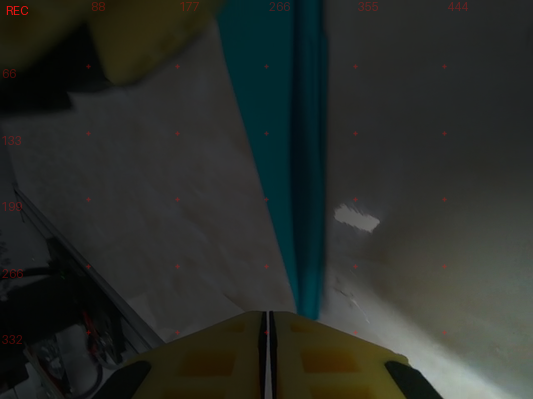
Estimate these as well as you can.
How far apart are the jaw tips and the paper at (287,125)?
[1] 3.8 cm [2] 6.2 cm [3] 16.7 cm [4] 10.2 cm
[2] 6.2 cm
